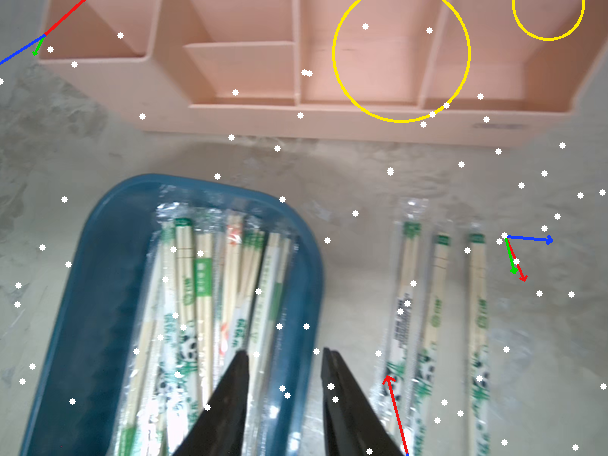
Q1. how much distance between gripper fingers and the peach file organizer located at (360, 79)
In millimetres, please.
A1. I'd put it at 188 mm.

